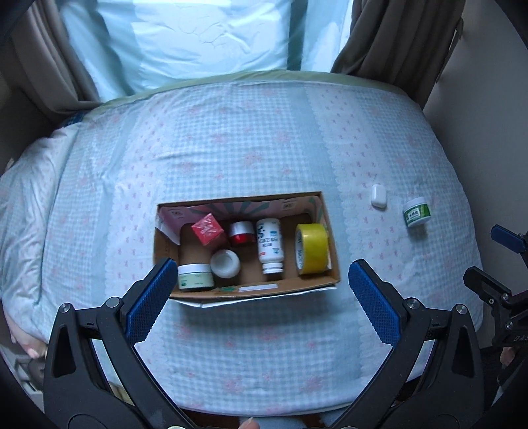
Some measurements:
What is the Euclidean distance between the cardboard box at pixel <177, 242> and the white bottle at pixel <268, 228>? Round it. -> About 19 centimeters apart.
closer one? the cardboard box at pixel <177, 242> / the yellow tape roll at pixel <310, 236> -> The yellow tape roll is closer to the camera.
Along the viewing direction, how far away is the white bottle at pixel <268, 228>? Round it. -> Around 39 centimeters.
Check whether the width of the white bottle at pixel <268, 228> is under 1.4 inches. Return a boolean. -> false
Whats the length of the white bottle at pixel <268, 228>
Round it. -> It measures roughly 11 centimeters.
